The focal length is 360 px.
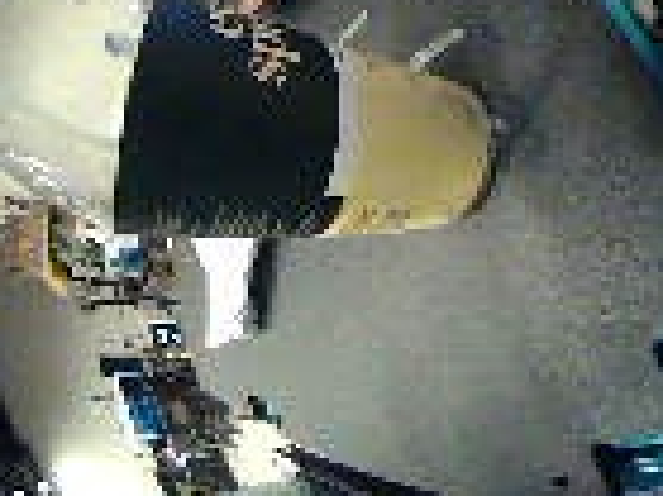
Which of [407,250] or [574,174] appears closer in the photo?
[574,174]

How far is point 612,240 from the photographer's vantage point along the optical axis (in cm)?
11.6

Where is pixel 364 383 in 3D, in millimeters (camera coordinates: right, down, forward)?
(18, 102, 287)

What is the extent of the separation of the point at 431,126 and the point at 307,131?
55 mm

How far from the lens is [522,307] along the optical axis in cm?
16.0

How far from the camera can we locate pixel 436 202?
0.492ft

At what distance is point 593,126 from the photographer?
0.112m

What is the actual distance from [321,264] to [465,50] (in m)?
0.207

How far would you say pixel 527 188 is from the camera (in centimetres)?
14.6

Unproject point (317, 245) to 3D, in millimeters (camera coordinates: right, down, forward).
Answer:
(-12, -2, 321)

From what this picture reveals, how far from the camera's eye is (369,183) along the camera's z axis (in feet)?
0.417

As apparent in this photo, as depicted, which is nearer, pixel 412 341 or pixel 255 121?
pixel 255 121

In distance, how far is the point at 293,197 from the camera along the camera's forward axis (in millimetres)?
116

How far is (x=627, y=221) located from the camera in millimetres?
109

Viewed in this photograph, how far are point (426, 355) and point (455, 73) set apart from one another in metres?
0.166

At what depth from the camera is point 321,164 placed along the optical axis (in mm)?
115

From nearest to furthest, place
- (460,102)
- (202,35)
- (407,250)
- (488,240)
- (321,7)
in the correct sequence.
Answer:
(202,35)
(460,102)
(488,240)
(407,250)
(321,7)

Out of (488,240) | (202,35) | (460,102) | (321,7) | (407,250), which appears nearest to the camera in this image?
(202,35)

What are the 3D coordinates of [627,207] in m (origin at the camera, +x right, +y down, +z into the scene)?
(0.108, -0.005, 0.108)

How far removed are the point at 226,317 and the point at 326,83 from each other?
0.364 m

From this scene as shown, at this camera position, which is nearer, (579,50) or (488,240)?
(579,50)

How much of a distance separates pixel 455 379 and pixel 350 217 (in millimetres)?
126

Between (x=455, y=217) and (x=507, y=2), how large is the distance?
11.6 centimetres
